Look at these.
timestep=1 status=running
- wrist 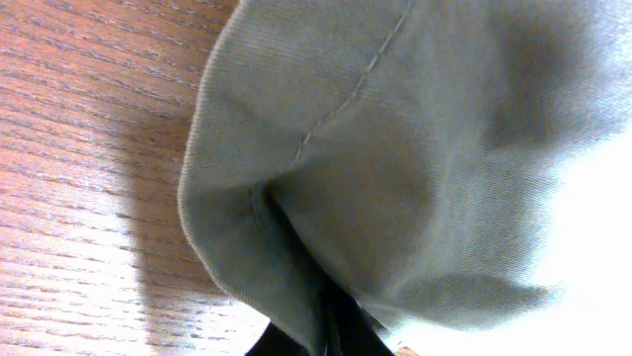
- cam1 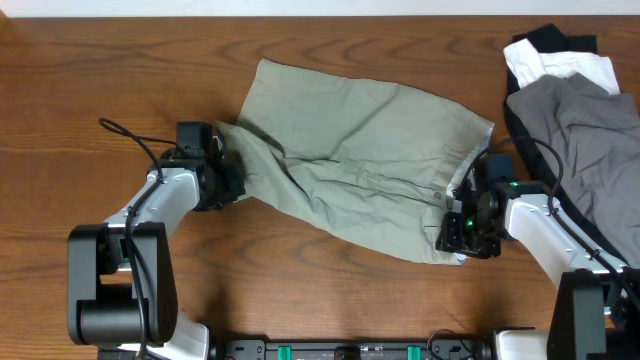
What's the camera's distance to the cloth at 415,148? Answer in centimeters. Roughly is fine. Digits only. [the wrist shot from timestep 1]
10
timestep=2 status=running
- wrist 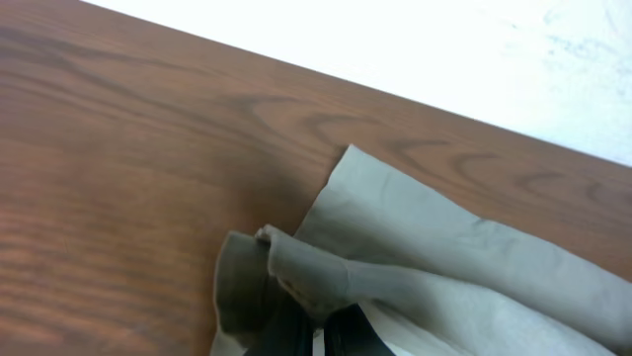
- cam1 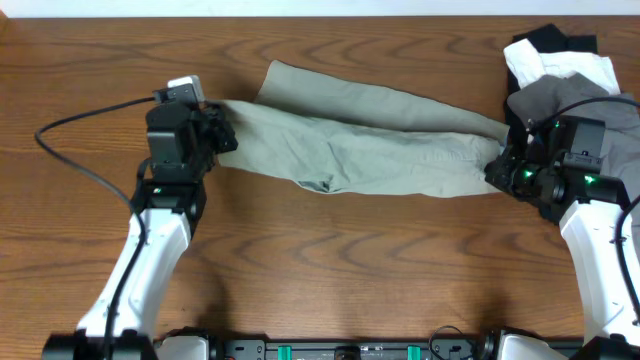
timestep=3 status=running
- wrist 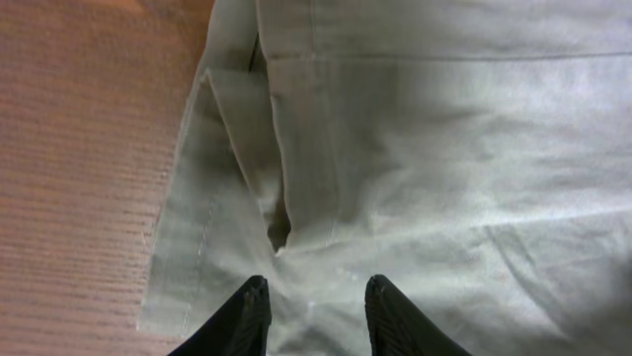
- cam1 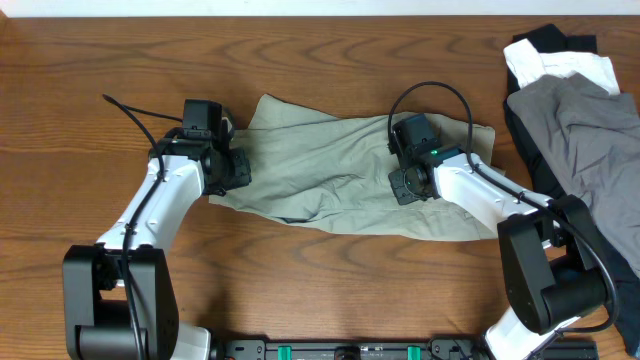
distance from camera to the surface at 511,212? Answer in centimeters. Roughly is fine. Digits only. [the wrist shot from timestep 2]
41
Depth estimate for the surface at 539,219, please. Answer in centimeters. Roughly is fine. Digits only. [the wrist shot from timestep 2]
43
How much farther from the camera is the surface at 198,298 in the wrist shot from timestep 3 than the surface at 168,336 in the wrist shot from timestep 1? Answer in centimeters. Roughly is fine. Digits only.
5
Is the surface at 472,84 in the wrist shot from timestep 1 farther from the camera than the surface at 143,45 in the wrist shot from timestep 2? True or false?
False.
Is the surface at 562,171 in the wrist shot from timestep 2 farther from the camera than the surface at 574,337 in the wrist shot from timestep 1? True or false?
True.
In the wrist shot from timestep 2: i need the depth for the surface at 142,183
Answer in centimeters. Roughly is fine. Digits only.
28
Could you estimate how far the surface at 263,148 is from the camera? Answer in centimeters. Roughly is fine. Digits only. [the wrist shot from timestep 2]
34
